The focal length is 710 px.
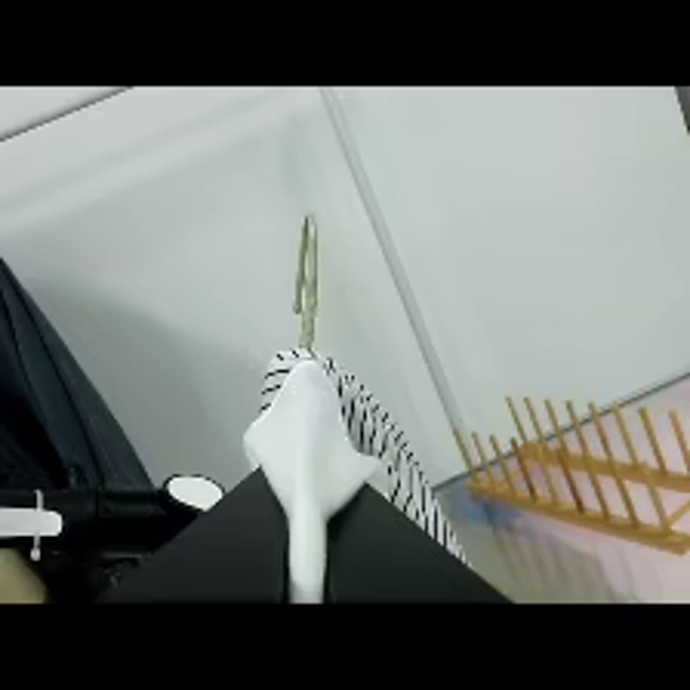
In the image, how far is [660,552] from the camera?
2.464 ft

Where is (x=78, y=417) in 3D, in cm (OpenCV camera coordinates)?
(-36.4, 6.2, 116.8)

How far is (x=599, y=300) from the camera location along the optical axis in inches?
46.29

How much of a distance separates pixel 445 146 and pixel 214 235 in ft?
1.311

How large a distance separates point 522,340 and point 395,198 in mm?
321

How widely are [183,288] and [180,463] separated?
313 mm

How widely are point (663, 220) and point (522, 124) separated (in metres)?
0.277

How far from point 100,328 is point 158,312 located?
104mm

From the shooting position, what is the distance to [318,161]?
1.156m

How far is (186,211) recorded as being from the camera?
116.6 cm

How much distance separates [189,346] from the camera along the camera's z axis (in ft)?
3.990

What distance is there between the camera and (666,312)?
3.829 feet

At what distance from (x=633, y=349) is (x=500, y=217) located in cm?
31.3

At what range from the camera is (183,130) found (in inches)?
44.54

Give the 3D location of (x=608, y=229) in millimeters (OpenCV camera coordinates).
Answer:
(501, -243, 1149)

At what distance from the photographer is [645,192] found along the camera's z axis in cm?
113.1

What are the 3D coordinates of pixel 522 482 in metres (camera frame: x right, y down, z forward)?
(0.323, 0.149, 1.026)

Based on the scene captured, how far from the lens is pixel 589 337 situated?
1.187m
